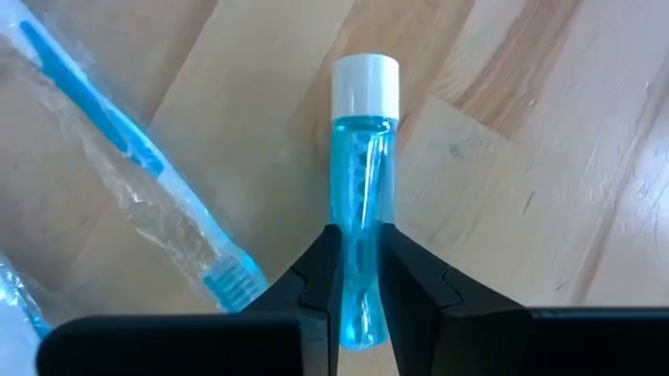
Operator: What's the camera depth reading for pixel column 525, row 136?
A: 3 cm B: 11 cm C: 6 cm
Robot: B
Operator: How far off is pixel column 476, row 47 from whoever took this picture?
A: 11 cm B: 17 cm C: 29 cm
Robot: A
Operator: If I'm looking through this camera, how far away is pixel column 423, row 242?
A: 11 cm B: 21 cm
Robot: A
Operator: How far away from the viewer does pixel column 267, row 274 sit?
A: 10 cm B: 18 cm C: 33 cm
Robot: A
